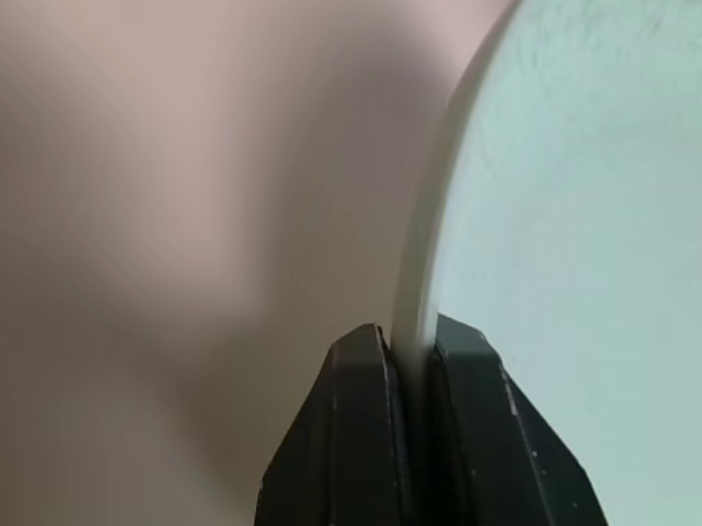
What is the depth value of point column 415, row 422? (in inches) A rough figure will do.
3 in
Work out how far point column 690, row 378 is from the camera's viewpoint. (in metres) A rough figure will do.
0.15 m
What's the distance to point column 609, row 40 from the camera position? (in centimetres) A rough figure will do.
14 cm
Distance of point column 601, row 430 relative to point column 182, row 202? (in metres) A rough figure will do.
0.10 m
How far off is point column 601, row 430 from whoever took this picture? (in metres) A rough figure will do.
0.13 m
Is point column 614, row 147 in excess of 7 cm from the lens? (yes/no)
yes
